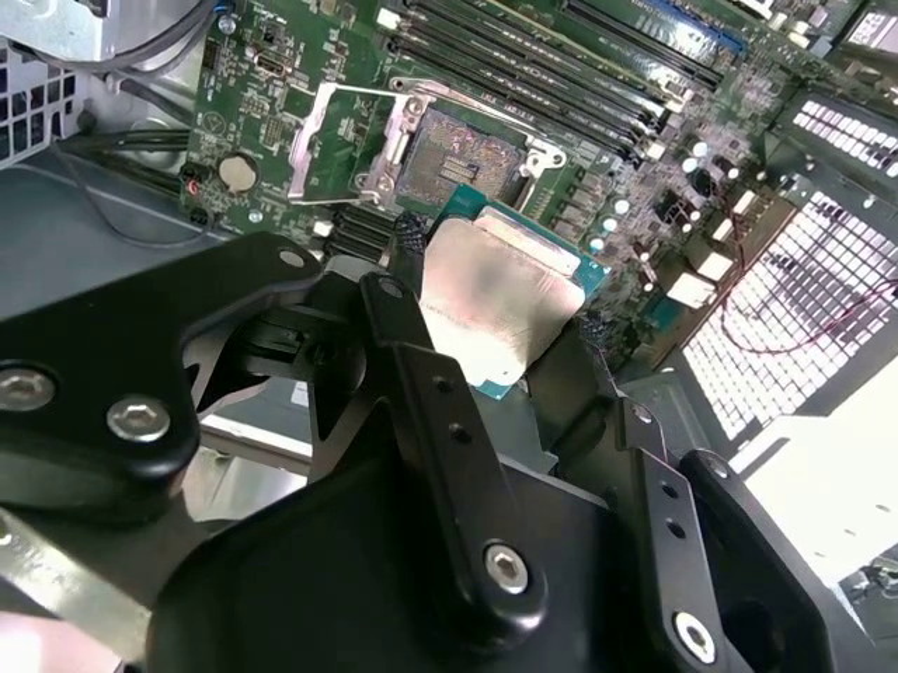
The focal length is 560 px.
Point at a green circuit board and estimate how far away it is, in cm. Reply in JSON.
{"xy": [632, 83], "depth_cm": 27.9}
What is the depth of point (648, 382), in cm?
33.0
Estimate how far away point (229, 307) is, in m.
0.086
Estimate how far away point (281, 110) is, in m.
0.294
